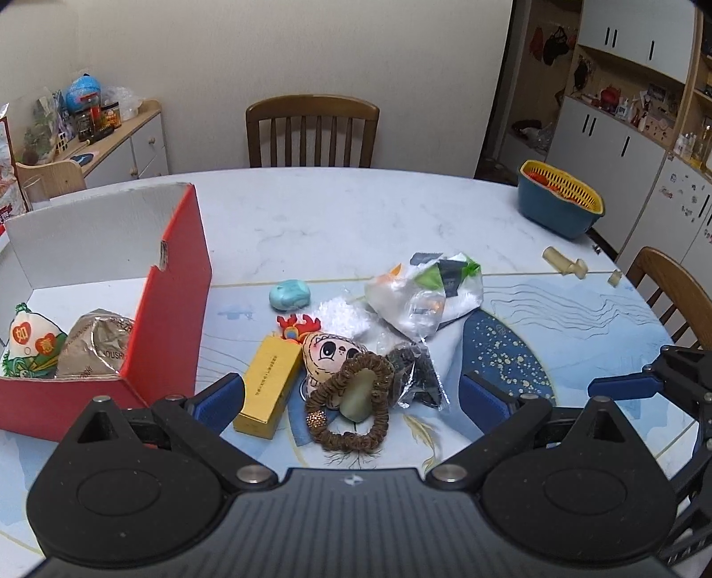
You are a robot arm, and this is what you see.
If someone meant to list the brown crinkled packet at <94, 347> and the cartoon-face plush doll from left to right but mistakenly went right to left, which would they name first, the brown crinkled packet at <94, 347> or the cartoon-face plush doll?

The cartoon-face plush doll.

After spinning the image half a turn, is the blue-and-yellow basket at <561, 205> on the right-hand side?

No.

